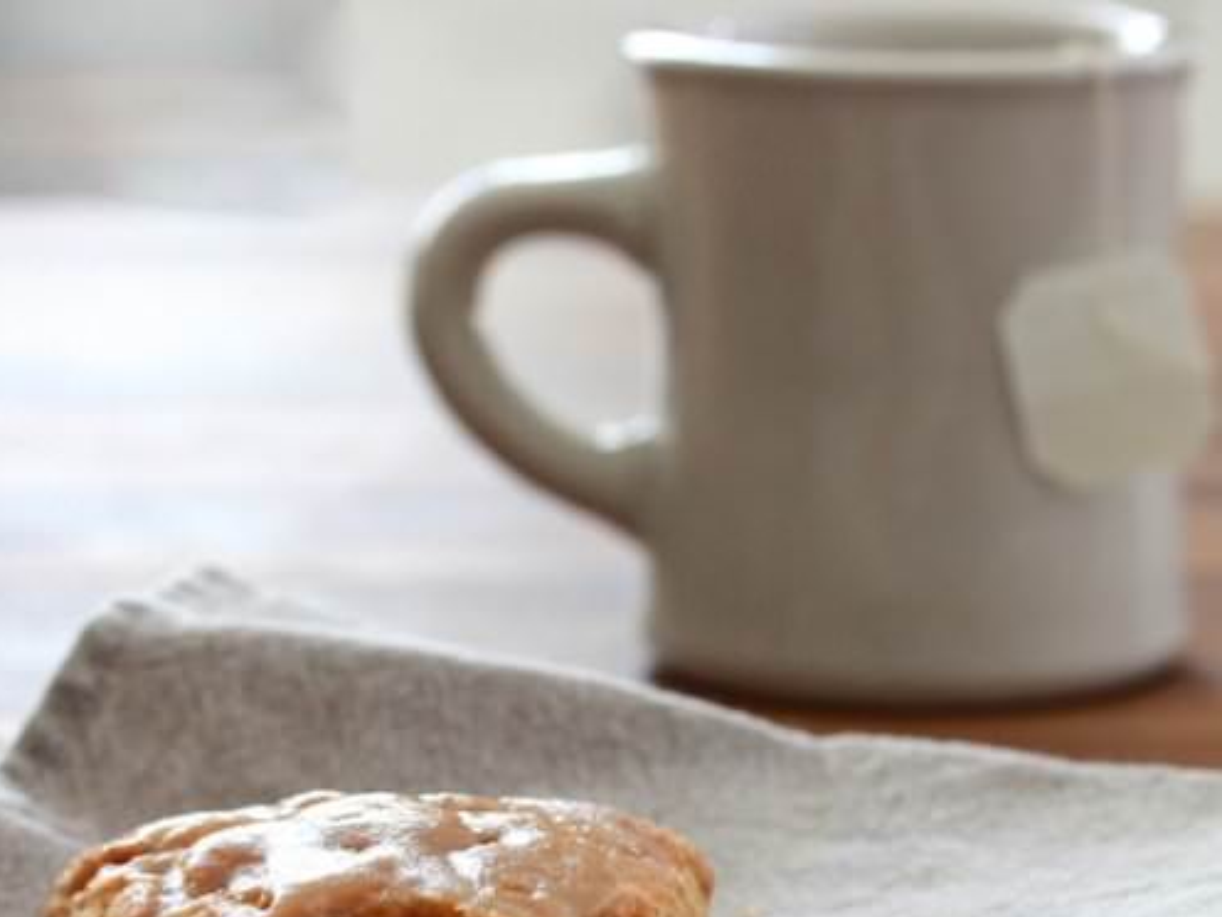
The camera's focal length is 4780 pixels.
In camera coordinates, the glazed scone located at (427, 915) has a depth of 55 cm.
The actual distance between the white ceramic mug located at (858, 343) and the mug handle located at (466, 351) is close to 6 cm.
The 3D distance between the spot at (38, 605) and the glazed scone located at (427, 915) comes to 23 cm.
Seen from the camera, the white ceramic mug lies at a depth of 70 cm.
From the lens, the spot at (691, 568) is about 72 cm away.
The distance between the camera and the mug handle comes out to 73 cm.
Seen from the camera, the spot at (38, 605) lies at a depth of 76 cm.
